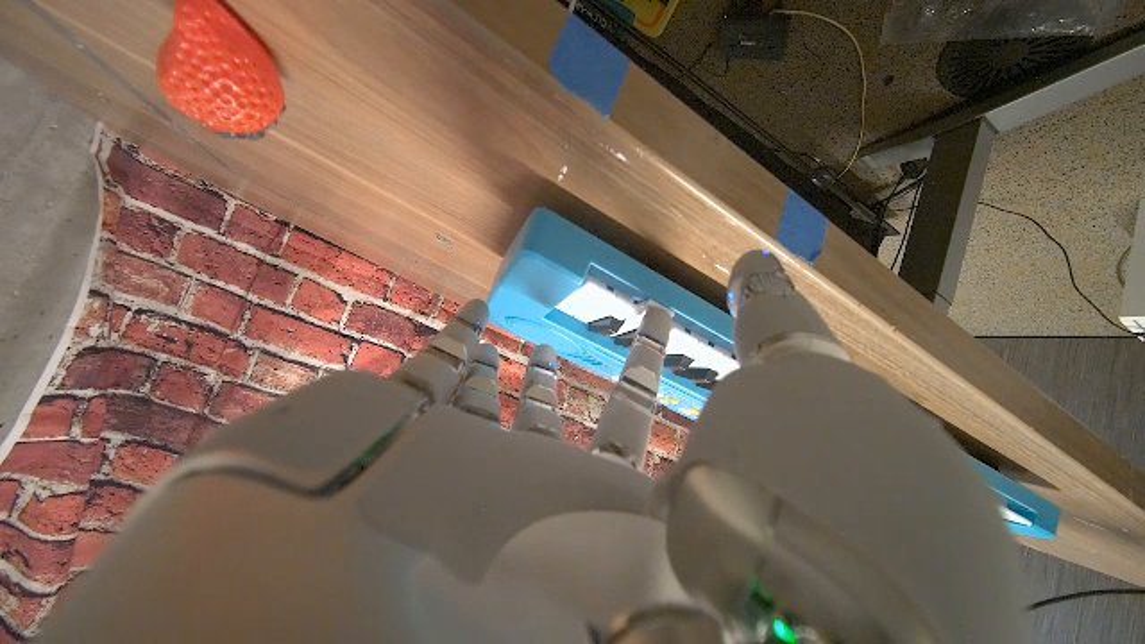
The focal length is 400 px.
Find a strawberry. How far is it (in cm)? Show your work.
Pixel: (220, 72)
Edge pixels: (178, 110), (255, 32)
Apparent span = sqrt((255 - 178)^2 + (110 - 32)^2) = 110 px
True span ≈ 4.1 cm
Depth = focal length * true span / apparent span = 400 * 4.1 / 110 = 14.9 cm
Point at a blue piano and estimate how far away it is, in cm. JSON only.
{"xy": [591, 285], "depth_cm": 18.5}
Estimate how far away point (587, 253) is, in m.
0.179
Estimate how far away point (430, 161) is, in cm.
20.7
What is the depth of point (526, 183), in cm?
18.5
